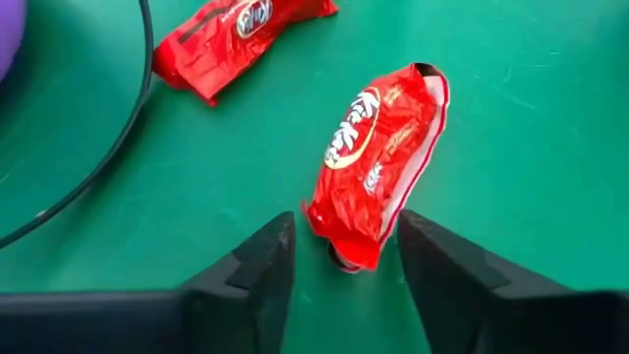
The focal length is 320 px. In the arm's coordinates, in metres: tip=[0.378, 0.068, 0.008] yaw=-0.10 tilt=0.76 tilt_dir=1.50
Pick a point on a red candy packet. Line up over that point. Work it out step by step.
Red candy packet: at (378, 151)
Where the gripper would land: (344, 229)
Gap right in the image ≈ 0.013 m
Gap up in the image ≈ 0.024 m
Image right, in the arm's axes = (cos(yaw), sin(yaw)) = (cos(-0.10), sin(-0.10)) = (0.995, -0.100)
Image up, in the arm's axes = (-sin(yaw), cos(yaw)) = (0.100, 0.995)
Move = gap right * image right + gap up * image up = 0.013 * (0.995, -0.100) + 0.024 * (0.100, 0.995) = (0.015, 0.023) m
Goal = tip + move = (0.378, 0.068) + (0.015, 0.023) = (0.393, 0.091) m
Distance to move = sqrt(0.015^2 + 0.023^2) = 0.027 m
Lined up already (within 0.02 m)? 0.027 >= 0.02, so no
